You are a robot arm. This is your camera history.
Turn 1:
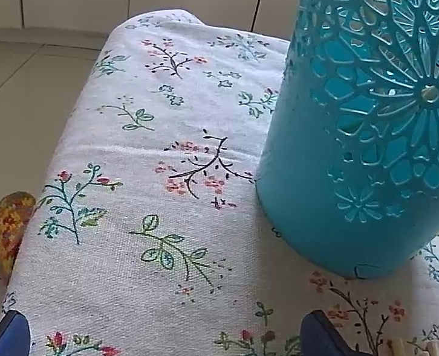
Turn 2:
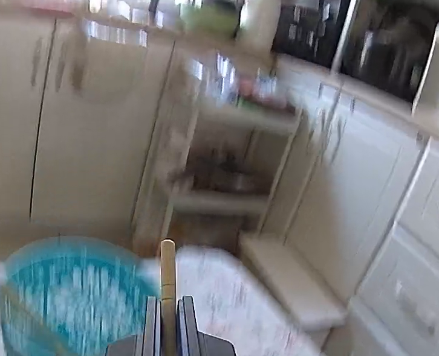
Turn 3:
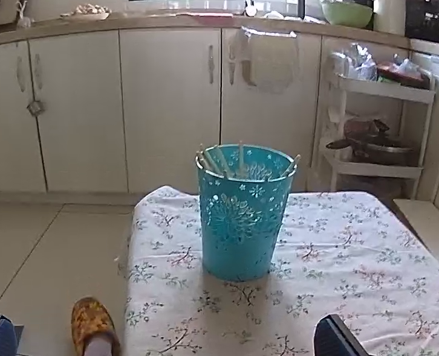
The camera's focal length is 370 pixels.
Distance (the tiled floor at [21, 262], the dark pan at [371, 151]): 1269 millimetres
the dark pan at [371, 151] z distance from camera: 1182 millimetres
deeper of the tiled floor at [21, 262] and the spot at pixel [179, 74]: the spot at pixel [179, 74]
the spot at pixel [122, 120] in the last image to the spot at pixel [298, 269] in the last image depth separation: 859 millimetres
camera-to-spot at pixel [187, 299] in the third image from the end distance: 138 millimetres
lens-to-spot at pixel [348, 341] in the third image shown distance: 95 millimetres
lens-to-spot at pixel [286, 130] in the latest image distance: 1411 millimetres
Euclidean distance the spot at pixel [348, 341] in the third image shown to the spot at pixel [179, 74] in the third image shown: 1312 millimetres
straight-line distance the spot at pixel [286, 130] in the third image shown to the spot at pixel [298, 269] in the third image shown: 948 millimetres
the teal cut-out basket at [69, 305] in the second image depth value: 296 millimetres
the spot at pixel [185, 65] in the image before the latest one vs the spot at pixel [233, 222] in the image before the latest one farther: the spot at pixel [233, 222] in the image before the latest one
